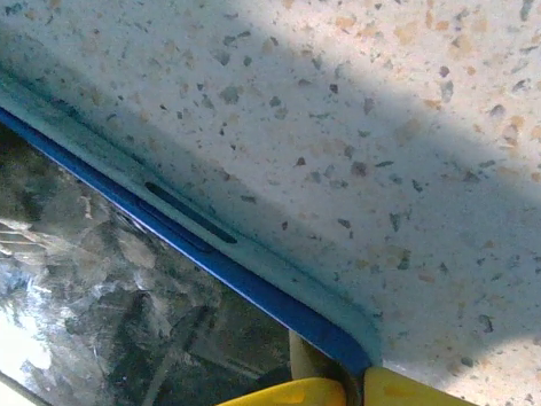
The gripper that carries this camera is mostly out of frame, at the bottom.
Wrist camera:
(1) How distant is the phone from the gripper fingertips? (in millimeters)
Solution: I'd put it at 54 millimeters.
